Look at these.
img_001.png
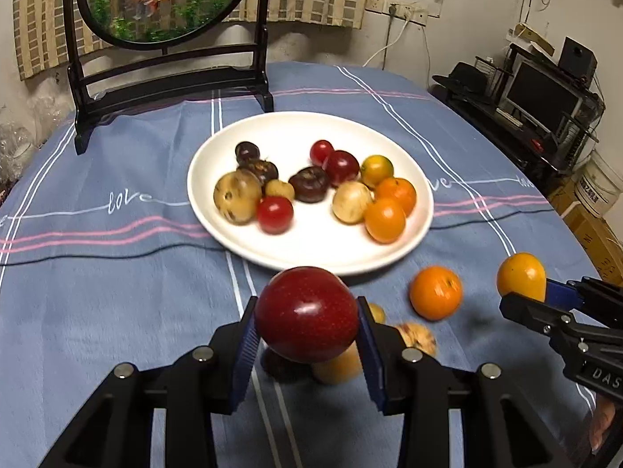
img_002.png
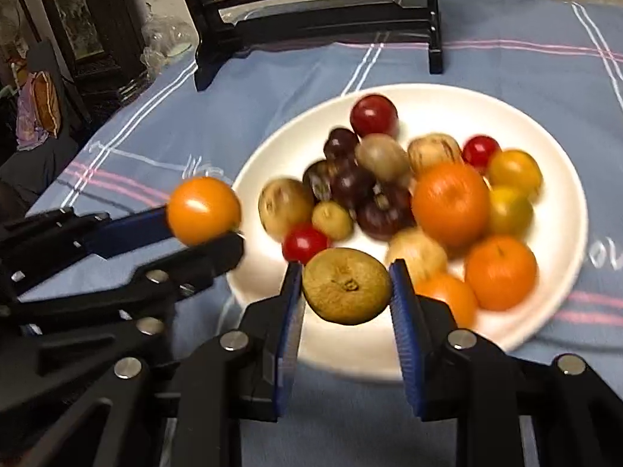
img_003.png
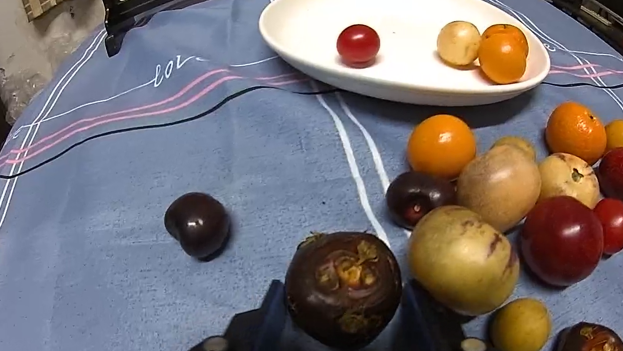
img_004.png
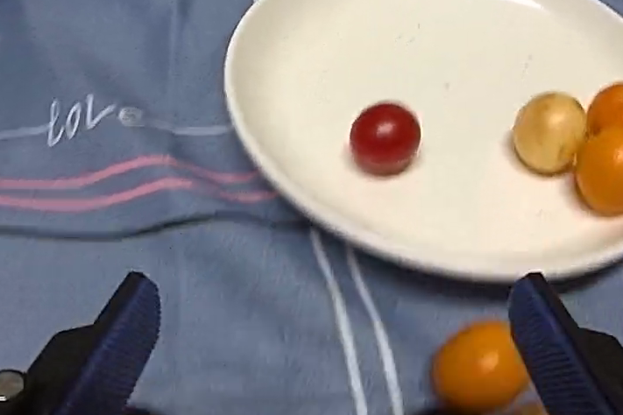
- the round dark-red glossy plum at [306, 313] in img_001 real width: 3.9cm
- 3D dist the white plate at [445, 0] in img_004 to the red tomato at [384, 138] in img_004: 15.5cm
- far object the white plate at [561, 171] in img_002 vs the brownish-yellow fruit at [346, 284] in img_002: the white plate
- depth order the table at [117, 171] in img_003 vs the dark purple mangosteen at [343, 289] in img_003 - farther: the table
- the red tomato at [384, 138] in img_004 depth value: 23.5cm
